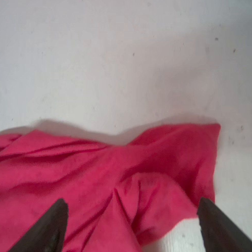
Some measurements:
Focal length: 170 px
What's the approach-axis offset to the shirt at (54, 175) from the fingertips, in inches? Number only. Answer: 3.3
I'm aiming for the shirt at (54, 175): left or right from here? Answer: left
